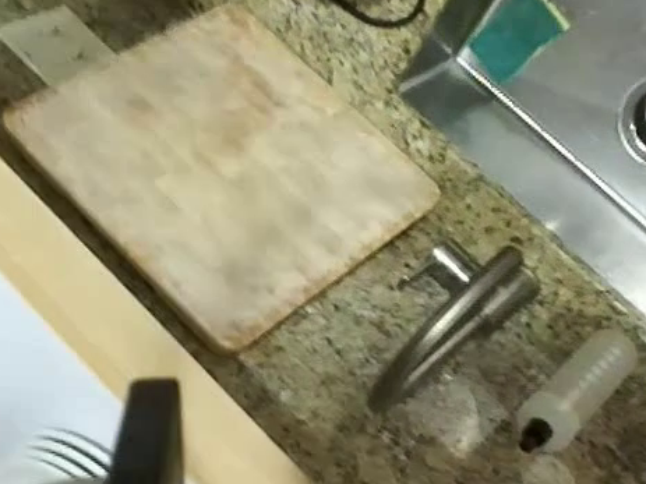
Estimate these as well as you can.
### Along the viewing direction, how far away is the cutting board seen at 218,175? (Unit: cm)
Looks like 114.6 cm.

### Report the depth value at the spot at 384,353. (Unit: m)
I'd estimate 1.129 m.

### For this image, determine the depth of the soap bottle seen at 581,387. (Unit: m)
That's 1.094 m.

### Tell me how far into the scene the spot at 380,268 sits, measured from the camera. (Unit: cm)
It's roughly 120.3 cm from the lens.

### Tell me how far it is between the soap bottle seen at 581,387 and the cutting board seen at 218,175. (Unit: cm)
About 45.6 cm apart.

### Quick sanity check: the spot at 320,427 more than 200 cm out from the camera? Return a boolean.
False

